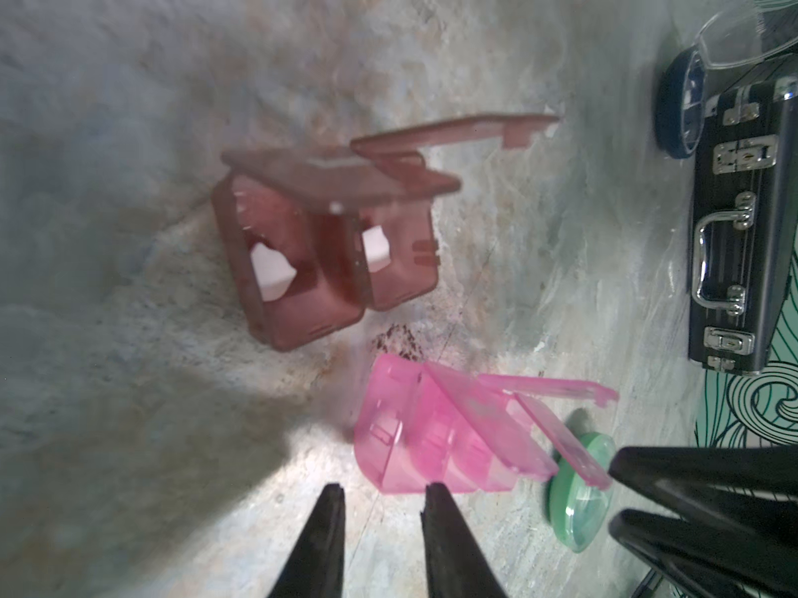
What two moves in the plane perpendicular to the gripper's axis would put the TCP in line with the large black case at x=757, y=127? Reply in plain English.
It's 0.335 metres right and 0.084 metres up in the gripper's frame.
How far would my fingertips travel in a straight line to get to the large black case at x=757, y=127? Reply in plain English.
My estimate: 0.439 metres.
